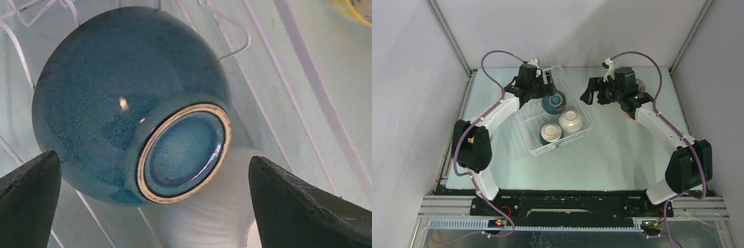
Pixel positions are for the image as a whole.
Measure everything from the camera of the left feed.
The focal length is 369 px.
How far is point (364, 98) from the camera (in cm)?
39.0
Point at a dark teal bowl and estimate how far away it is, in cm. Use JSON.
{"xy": [116, 93], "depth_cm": 17.8}
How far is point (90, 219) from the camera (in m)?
0.290
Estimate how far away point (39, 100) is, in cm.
19.7
